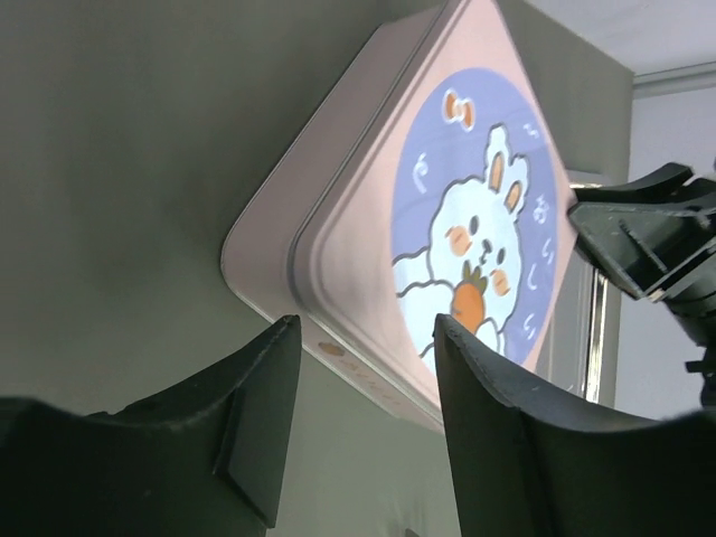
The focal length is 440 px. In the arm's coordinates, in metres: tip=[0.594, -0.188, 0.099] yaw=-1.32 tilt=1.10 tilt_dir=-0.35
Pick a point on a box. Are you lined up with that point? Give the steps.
Box: at (414, 206)
Spot straight below the gripper: (352, 323)
Gap right in the picture ~ 0.033 m
Gap up in the picture ~ 0.043 m
Picture right, in the arm's axes = (cos(yaw), sin(yaw)) = (cos(-1.32), sin(-1.32)) = (0.248, -0.969)
Picture up, in the arm's axes = (-sin(yaw), cos(yaw)) = (0.969, 0.248)
Move = gap right * picture right + gap up * picture up = 0.033 * (0.248, -0.969) + 0.043 * (0.969, 0.248) = (0.050, -0.021) m
New position = tip + move = (0.594, -0.188) + (0.050, -0.021) = (0.644, -0.209) m
Length of the move = sqrt(0.050**2 + (-0.021)**2) = 0.054 m
Lined up (within 0.02 m)? 0.054 >= 0.02, so no
